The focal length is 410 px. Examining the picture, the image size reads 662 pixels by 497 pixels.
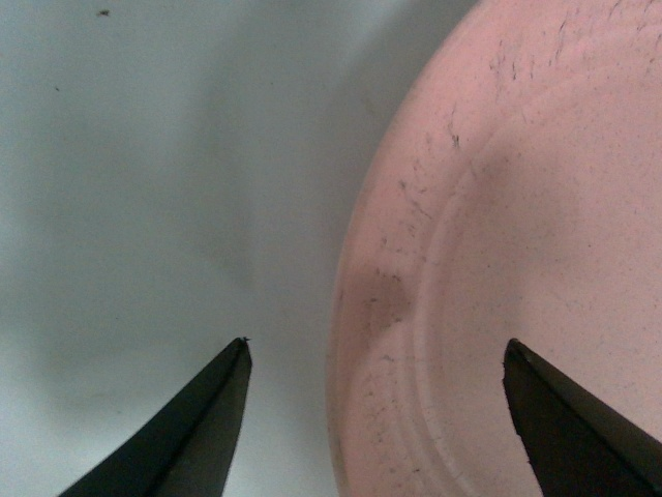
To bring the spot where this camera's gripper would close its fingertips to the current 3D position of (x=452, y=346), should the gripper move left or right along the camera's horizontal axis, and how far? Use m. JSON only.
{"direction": "right", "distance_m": 0.026}

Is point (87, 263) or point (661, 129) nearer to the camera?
point (87, 263)

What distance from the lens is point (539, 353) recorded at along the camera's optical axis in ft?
0.41

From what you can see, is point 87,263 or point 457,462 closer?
point 87,263

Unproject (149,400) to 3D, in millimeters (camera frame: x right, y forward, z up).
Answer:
(-46, 105, -37)

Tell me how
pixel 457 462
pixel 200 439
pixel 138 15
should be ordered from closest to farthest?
pixel 200 439
pixel 138 15
pixel 457 462

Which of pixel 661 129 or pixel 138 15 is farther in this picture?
pixel 661 129

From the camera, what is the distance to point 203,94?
0.10 metres

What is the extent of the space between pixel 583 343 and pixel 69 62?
0.522 feet

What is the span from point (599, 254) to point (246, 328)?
0.11 meters

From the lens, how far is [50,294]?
9.8 centimetres

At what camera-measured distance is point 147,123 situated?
99 mm

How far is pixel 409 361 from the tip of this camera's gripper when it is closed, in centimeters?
2.0

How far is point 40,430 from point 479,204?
12.7cm

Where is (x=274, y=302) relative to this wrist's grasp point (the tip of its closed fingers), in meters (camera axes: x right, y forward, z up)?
(-0.023, 0.006, 0.009)

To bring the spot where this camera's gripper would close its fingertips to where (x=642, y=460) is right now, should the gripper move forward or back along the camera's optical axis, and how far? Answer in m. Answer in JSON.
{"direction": "back", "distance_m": 0.037}

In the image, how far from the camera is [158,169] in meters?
0.10

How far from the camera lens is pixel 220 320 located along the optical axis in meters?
0.11

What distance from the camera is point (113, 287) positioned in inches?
3.97

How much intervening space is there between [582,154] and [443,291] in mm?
58

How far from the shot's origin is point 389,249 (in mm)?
111

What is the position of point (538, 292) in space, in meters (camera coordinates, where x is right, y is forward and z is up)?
(0.061, 0.121, -0.011)

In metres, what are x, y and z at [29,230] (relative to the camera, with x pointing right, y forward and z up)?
(-0.071, 0.096, 0.006)

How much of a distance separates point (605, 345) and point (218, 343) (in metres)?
0.12

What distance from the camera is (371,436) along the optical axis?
114mm

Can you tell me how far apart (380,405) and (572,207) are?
0.08m

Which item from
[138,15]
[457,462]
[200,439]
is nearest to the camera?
[200,439]
